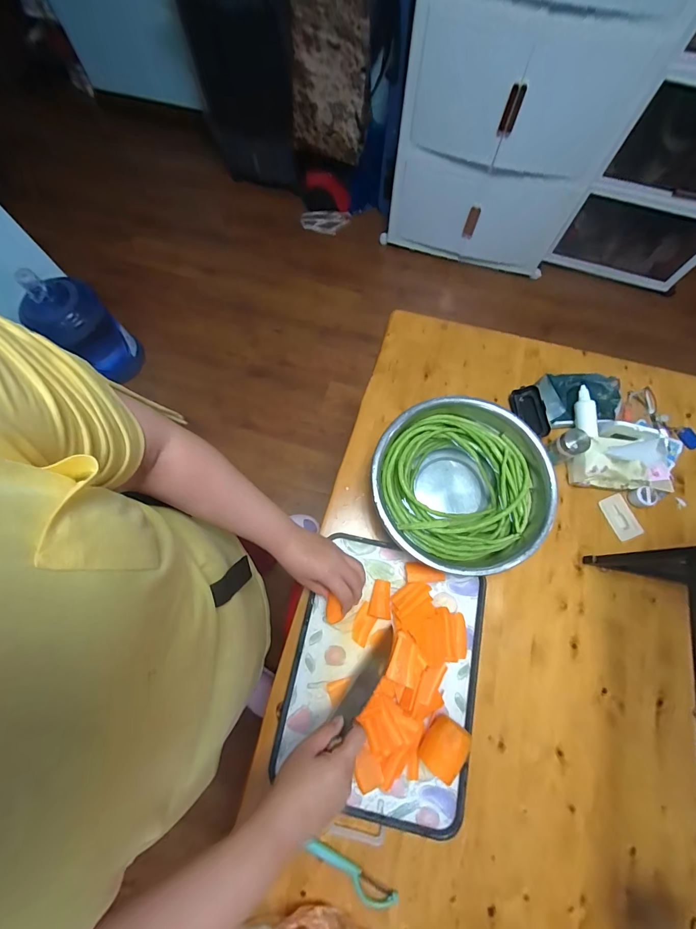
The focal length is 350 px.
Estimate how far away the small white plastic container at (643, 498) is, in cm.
63.6
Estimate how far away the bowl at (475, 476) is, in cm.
60.8
